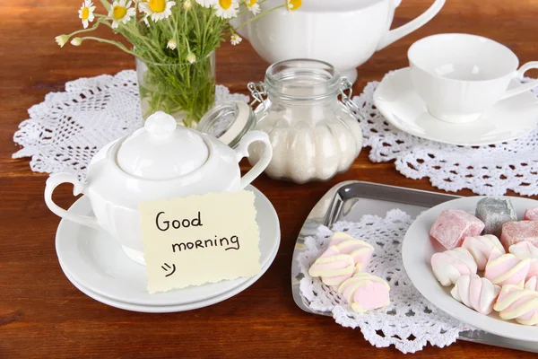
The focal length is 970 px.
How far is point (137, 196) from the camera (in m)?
0.65
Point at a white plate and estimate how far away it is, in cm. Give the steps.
Location: (131, 275)
Endpoints: (63, 265), (276, 250)
Size in pixels = √((276 - 63)² + (265 - 250)²) = 214 px
Real size ≈ 15.0 cm
Distance from the camera = focal length × real size / size in pixels = 970 × 15.0 / 214 = 68.0 cm
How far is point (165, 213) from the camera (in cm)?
64.4
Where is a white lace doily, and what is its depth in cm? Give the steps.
Location: (83, 122)
Endpoints: (13, 154), (245, 95)
Size in pixels = √((245 - 13)² + (154 - 95)²) = 239 px
Real size ≈ 22.4 cm
Distance from the camera = focal length × real size / size in pixels = 970 × 22.4 / 239 = 90.9 cm
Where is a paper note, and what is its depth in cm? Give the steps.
Location: (199, 240)
Endpoints: (144, 250), (258, 229)
Size in pixels = √((258 - 144)² + (250 - 229)²) = 116 px
Real size ≈ 7.8 cm
Distance from the camera = focal length × real size / size in pixels = 970 × 7.8 / 116 = 65.2 cm
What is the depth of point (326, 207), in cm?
76.8
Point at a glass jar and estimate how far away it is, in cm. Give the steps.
Location: (306, 121)
Endpoints: (291, 60), (320, 179)
Size in pixels = √((320 - 291)² + (179 - 60)²) = 122 px
Real size ≈ 10.0 cm
Distance from the camera = focal length × real size / size in pixels = 970 × 10.0 / 122 = 79.5 cm
